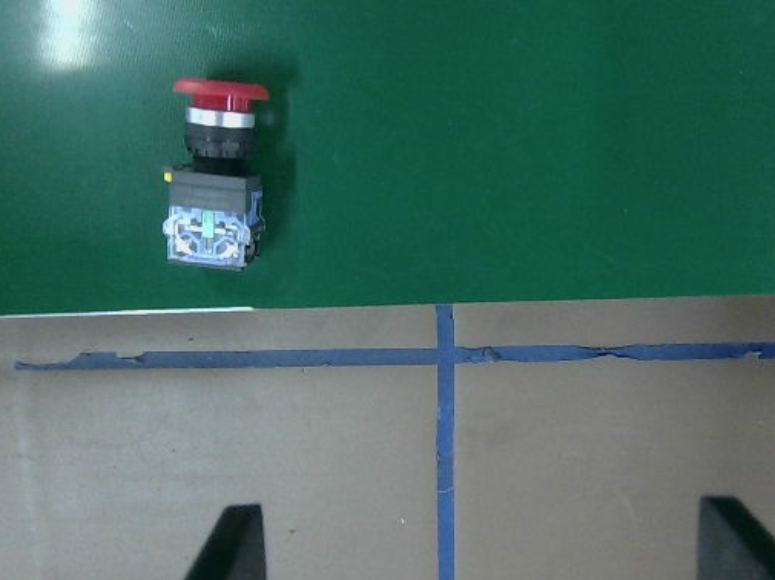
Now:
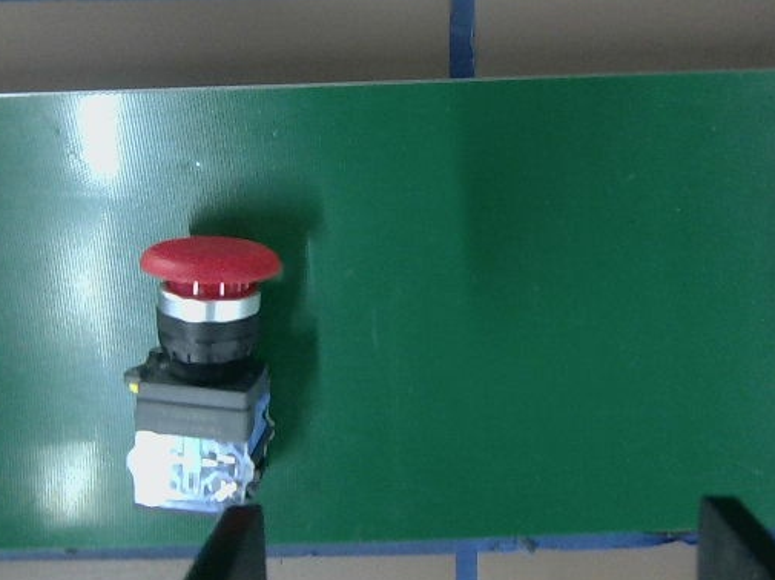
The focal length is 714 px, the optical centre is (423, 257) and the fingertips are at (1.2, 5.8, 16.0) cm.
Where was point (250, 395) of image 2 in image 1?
[249, 182]
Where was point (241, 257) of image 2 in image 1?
[244, 90]
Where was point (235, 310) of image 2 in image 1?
[238, 121]
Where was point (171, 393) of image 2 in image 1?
[194, 178]
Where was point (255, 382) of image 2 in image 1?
[252, 176]
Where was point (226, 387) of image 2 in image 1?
[232, 175]
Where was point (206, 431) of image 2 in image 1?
[218, 205]
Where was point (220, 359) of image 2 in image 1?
[227, 155]
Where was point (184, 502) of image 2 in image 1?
[202, 258]
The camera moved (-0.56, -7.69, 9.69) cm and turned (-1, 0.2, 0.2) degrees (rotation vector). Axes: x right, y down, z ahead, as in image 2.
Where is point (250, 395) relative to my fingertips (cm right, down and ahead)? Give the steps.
In image 1: (249, 182)
Lens distortion: small
Corrected for the turn = (249, 182) rotated by (1, -0.2, -0.2) degrees = (246, 170)
Parallax in y = 170 − 395 = -225 px
Pixels from centre = 170 − 257 = -87 px
Depth = (focal length × move down − pixels from centre × move ahead) / parallax = (714 × (-7.69) − (-87) × 9.69) / (-225) = (-5490.66 − (-843.03)) / (-225) = -4647.63 / (-225) = 20.7 cm
Right of the camera = (x − centre x) × depth / focal length = (250 − 423) × 20.7 / 714 = -5.0 cm
Down from the camera = (y − centre y) × depth / focal length = (395 − 257) × 20.7 / 714 = 4.0 cm
From the fingertips = (right, down, depth) − fingertips = (-5.0, 4.0, 20.7) − (1.2, 5.8, 16.0) = (-6.2, -1.8, 4.7) cm
Is that point where the fingertips would close? no
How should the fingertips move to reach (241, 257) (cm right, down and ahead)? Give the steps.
In image 1: (244, 90)
Lens distortion: small
Corrected for the turn = (244, 90) rotated by (1, -0.2, -0.2) degrees = (240, 77)
Parallax in y = 77 − 257 = -180 px
Pixels from centre = 77 − 257 = -180 px
Depth = (focal length × move down − pixels from centre × move ahead) / parallax = (714 × (-7.69) − (-180) × 9.69) / (-180) = (-5490.66 − (-1744.2)) / (-180) = -3746.46 / (-180) = 20.8 cm
Right of the camera = (x − centre x) × depth / focal length = (241 − 423) × 20.8 / 714 = -5.3 cm
Down from the camera = (y − centre y) × depth / focal length = (257 − 257) × 20.8 / 714 = 0.0 cm
From the fingertips = (right, down, depth) − fingertips = (-5.3, 0.0, 20.8) − (1.2, 5.8, 16.0) = (-6.5, -5.8, 4.8) cm
Is that point where the fingertips would close? no
